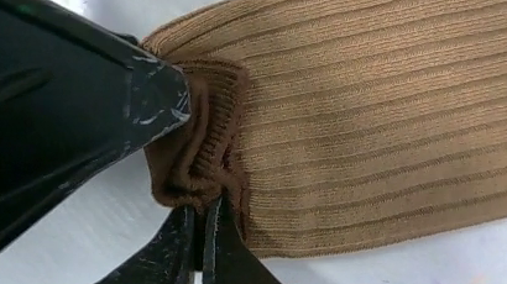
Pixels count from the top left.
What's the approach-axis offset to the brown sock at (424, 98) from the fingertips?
The brown sock at (424, 98): 15 mm.
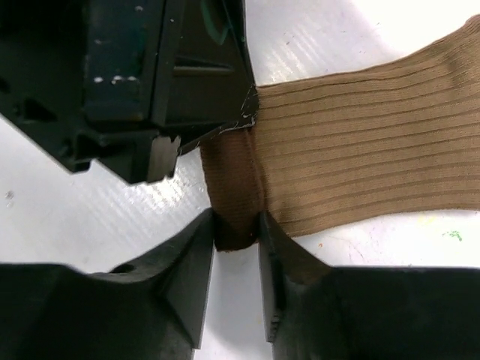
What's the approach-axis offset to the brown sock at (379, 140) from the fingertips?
The brown sock at (379, 140): 31 mm.
